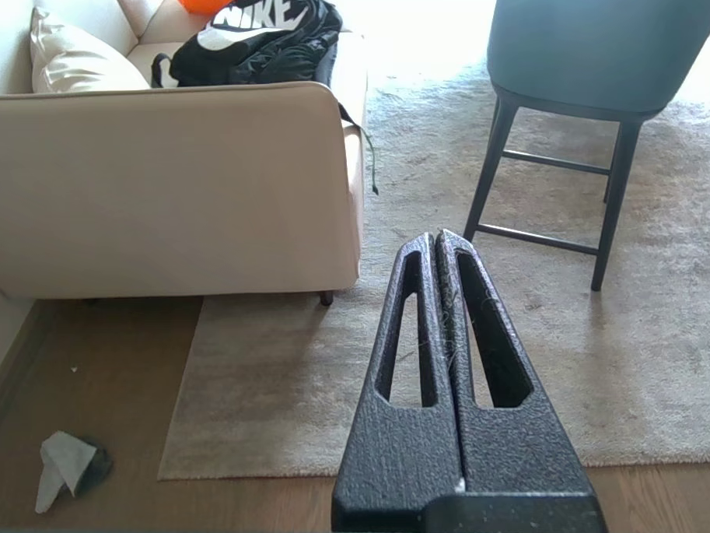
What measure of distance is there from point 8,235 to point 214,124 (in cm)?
54.9

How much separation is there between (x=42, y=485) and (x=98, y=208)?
593 millimetres

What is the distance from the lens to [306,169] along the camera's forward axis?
3.031 feet

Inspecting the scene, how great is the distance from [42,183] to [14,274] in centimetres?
33.4

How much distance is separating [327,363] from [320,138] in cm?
58.5

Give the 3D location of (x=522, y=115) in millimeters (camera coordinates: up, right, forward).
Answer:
(555, 615, 1803)

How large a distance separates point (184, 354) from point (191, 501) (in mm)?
363

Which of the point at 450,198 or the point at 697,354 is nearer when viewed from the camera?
the point at 697,354

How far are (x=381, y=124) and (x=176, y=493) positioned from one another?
1.34 metres

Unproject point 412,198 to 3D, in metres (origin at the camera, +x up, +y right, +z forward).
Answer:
(0.215, 0.183, 1.577)

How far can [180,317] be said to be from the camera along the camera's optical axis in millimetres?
1370

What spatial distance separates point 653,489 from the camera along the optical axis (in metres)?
0.98

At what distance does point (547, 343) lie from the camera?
1.21 metres

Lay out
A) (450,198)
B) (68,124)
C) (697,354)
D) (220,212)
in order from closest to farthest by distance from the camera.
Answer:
1. (68,124)
2. (220,212)
3. (697,354)
4. (450,198)

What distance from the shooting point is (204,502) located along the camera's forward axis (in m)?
1.06

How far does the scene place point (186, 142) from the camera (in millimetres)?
885

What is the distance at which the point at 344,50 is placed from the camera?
1334 mm

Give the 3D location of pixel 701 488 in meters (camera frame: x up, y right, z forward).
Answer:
(-0.461, 0.719, 0.976)

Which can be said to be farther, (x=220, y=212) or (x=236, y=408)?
(x=236, y=408)

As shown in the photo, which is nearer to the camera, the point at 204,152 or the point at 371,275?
the point at 204,152

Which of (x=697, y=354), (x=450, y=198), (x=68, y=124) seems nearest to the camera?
(x=68, y=124)

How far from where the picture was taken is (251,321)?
1331mm

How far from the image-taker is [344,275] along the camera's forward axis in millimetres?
1161
